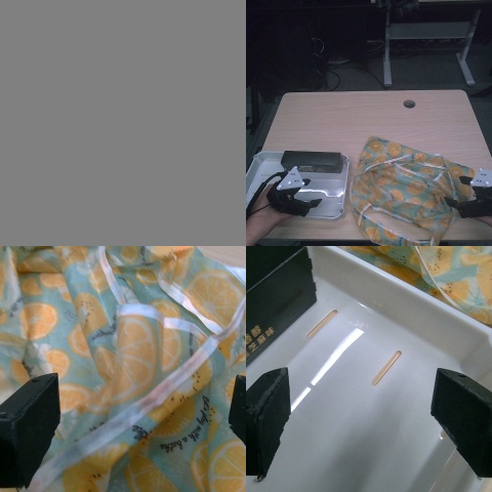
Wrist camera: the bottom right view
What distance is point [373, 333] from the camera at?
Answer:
Around 17.9 cm.
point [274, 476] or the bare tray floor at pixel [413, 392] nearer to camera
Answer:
The closer one is point [274, 476].
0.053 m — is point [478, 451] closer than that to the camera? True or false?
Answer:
False
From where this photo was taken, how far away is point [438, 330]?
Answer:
Around 16.3 cm.
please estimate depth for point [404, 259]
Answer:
Estimated at 18.4 cm.
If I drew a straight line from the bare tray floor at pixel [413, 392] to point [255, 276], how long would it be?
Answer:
About 12.7 cm, straight-line.
